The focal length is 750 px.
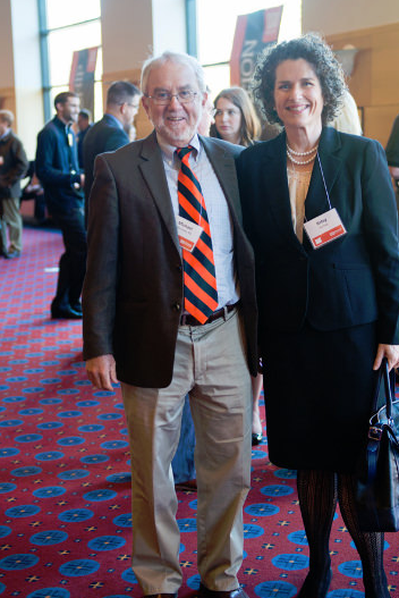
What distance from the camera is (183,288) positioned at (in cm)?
195

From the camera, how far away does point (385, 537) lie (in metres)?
2.63

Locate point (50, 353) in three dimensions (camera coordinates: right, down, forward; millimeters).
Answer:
(-1034, 376, 5256)

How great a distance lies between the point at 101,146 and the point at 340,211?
2.88 metres

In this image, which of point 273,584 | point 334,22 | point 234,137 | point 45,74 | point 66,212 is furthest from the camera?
point 45,74

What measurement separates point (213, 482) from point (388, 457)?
52cm

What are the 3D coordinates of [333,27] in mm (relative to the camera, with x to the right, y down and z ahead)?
(1360, -2742, 7480)

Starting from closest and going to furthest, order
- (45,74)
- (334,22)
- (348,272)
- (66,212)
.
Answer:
(348,272) < (66,212) < (334,22) < (45,74)

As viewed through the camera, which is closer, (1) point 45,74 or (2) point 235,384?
(2) point 235,384

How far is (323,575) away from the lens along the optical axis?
217 centimetres

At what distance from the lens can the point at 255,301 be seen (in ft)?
6.71

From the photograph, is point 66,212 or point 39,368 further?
point 66,212

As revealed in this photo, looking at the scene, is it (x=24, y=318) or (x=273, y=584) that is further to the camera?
(x=24, y=318)

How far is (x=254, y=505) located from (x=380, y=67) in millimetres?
5278

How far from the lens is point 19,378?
473cm

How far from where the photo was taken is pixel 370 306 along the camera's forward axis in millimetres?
1968

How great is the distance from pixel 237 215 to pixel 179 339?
1.22 ft

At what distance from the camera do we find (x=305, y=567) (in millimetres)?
2445

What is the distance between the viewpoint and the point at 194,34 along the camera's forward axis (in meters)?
10.6

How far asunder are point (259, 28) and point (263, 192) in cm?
738

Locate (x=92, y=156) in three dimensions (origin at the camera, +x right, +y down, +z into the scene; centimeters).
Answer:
(-67, -89, 467)

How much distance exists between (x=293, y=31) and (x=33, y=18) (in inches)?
286

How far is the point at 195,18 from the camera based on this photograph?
10547mm
